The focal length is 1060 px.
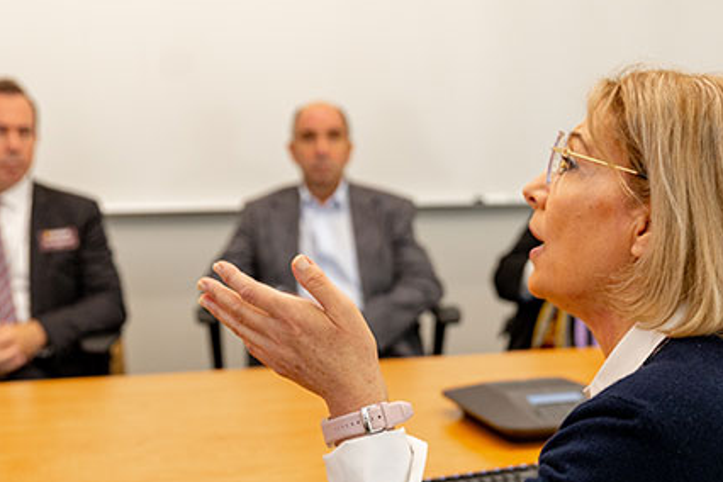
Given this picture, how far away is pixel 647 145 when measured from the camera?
3.76 ft

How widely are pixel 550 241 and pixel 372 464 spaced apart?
38cm

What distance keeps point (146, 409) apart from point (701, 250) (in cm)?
132

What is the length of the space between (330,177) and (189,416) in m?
1.77

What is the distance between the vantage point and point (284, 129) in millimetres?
4142

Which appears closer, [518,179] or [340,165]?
[340,165]

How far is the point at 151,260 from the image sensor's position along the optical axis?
161 inches

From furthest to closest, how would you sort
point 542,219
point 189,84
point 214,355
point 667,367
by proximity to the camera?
point 189,84, point 214,355, point 542,219, point 667,367

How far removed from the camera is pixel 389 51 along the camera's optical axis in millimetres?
4226

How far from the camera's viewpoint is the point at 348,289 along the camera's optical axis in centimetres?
383

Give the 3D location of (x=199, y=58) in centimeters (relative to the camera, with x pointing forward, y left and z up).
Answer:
(402, 61, 69)

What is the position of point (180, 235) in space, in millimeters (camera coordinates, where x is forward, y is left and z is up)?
(4099, 702, 23)

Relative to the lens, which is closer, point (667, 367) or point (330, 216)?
point (667, 367)

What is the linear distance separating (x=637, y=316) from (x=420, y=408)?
39.7 inches

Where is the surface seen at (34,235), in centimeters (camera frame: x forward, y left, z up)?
(341, 106, 2)

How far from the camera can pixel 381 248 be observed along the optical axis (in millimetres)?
3772

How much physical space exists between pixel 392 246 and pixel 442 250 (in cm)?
65

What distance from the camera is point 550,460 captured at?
105 cm

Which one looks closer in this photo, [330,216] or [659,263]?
[659,263]

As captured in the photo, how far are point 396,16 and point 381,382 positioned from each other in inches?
128

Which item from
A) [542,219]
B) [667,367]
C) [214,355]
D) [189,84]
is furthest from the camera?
[189,84]

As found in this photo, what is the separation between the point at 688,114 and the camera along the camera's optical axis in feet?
3.73

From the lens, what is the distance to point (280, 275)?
366 cm
